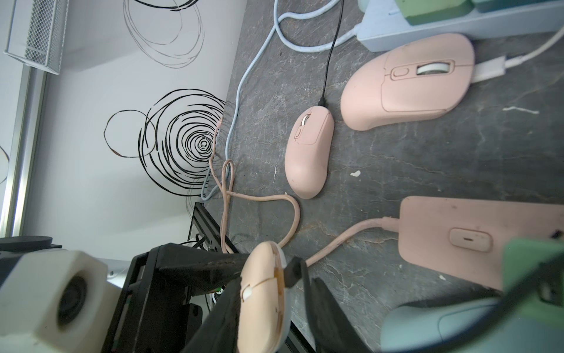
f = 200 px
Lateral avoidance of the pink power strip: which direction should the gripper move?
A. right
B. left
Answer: B
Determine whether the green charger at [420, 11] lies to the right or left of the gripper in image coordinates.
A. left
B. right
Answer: B
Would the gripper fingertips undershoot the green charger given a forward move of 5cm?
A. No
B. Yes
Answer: B
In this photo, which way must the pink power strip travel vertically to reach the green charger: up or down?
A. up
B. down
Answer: A
